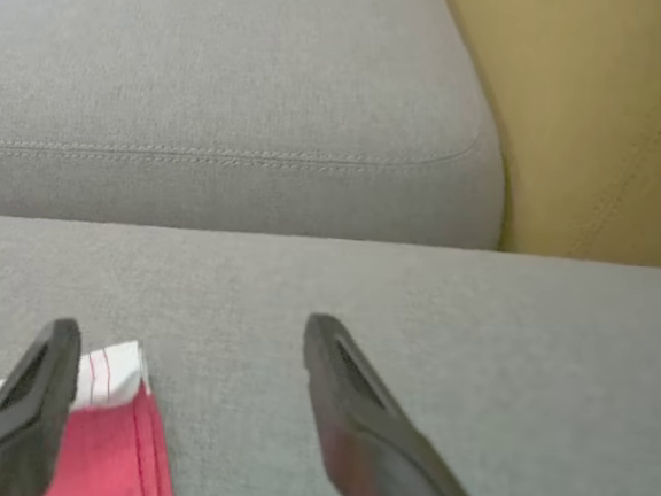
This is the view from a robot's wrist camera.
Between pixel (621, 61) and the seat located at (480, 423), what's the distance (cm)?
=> Approximately 28.7cm
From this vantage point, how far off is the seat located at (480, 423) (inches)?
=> Approximately 8.4in
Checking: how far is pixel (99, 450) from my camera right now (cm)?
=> Approximately 17.8cm
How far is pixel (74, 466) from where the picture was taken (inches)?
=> Approximately 6.8in
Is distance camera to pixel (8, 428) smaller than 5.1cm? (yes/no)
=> No
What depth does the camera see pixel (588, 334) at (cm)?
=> Approximately 26.0cm
